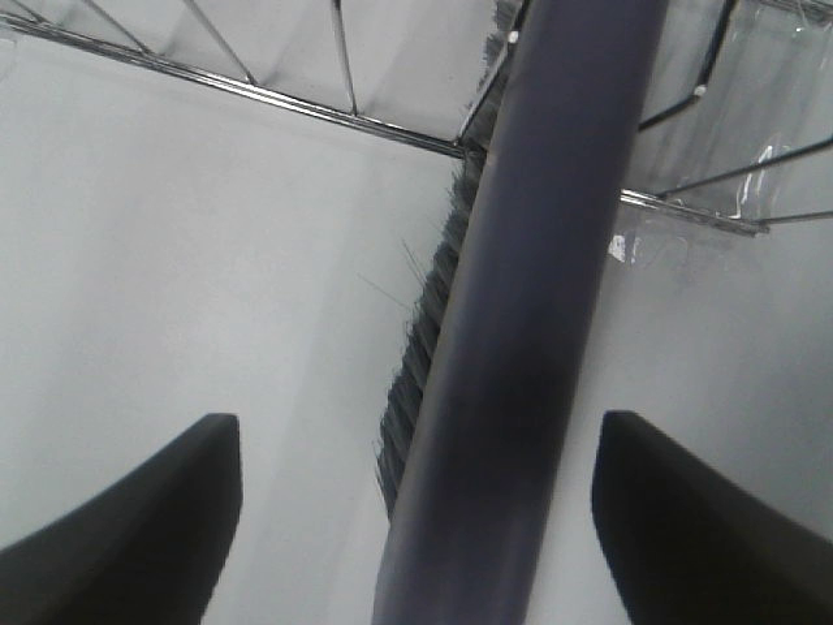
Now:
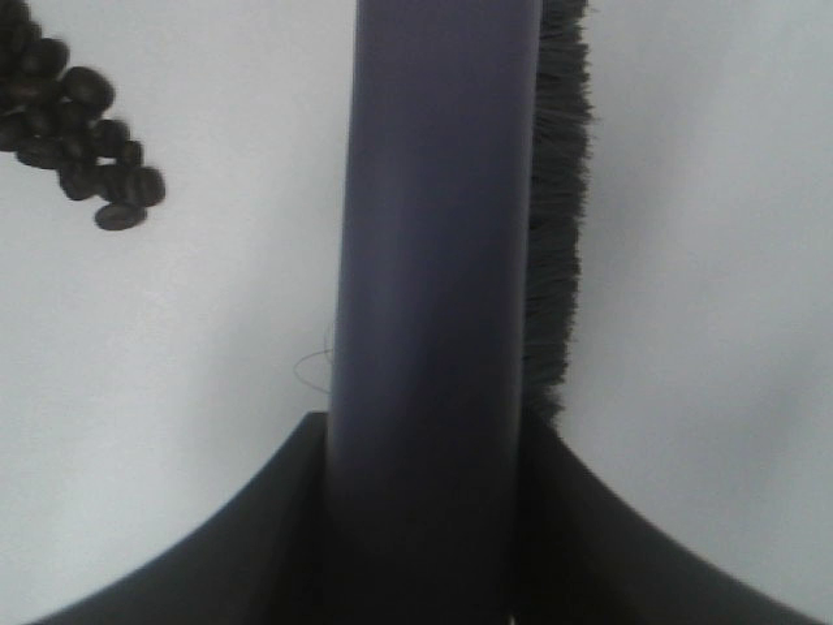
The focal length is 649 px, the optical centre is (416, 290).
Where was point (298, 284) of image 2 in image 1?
out of view
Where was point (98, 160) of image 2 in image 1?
out of view
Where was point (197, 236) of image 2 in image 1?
out of view
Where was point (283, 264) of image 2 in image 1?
out of view
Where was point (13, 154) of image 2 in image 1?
out of view
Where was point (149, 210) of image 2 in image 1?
out of view
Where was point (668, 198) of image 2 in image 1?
[59, 362]
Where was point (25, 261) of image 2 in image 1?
out of view
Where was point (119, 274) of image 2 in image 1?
out of view
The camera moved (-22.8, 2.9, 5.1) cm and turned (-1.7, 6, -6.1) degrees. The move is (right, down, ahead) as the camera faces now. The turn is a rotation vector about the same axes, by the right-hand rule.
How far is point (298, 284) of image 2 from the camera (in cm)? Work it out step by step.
In image 1: out of view, so can't triangulate
Depth by eye ≈ 17.2 cm
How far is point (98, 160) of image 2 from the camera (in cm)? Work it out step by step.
In image 1: out of view, so can't triangulate
Depth by eye ≈ 16.2 cm
